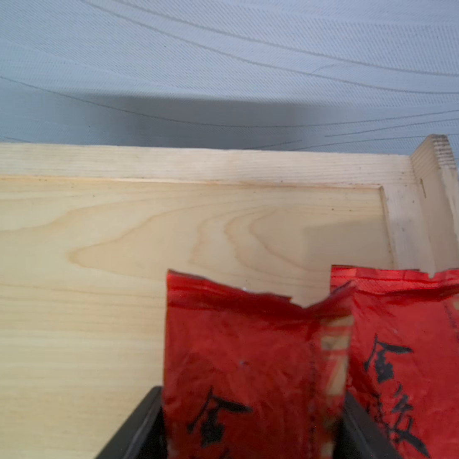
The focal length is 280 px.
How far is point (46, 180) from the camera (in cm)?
14.3
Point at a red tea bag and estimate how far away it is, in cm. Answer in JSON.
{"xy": [234, 424], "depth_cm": 7.1}
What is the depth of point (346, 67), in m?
0.28
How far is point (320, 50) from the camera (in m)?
0.26
